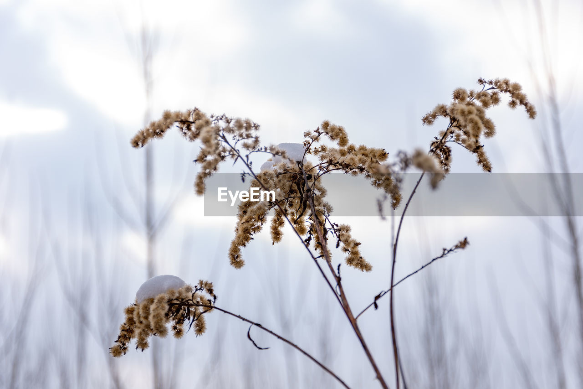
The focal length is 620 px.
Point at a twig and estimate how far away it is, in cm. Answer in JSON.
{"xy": [339, 282], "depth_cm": 38.0}
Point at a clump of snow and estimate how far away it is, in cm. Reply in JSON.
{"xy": [158, 287], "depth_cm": 41.0}
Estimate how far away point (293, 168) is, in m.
0.41
